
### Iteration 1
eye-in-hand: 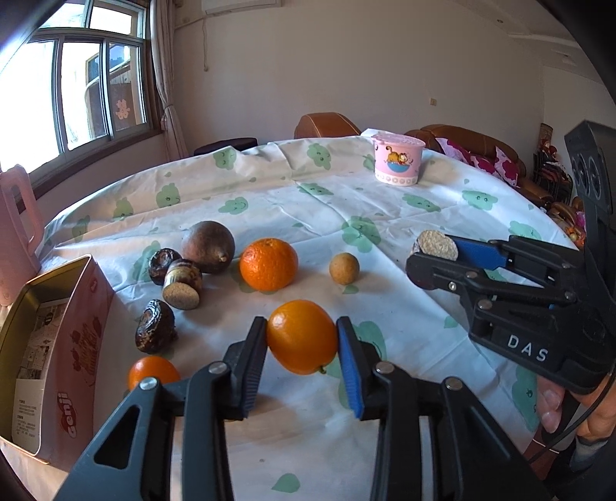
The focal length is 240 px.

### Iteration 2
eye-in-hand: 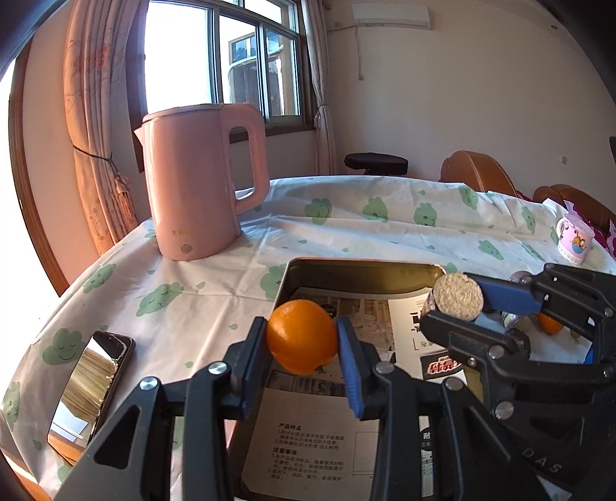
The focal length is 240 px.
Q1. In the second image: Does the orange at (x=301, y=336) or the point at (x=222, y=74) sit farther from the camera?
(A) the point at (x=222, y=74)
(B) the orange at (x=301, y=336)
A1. (A)

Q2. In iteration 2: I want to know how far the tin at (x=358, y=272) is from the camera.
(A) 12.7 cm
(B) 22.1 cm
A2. (B)

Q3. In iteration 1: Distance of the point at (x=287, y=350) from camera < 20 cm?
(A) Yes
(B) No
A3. (A)

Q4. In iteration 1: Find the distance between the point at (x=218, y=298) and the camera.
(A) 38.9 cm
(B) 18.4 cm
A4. (B)

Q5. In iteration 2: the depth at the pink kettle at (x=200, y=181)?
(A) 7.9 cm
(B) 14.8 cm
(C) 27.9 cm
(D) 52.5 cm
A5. (C)

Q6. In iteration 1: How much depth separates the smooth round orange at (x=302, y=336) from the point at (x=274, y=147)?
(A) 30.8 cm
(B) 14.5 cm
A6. (A)

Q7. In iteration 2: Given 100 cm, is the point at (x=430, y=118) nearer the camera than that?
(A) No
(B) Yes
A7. (A)

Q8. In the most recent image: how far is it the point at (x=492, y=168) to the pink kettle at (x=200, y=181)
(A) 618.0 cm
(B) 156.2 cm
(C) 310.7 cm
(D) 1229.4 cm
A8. (B)

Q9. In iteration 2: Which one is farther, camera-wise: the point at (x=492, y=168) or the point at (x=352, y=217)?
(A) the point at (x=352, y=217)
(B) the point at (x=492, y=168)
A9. (B)

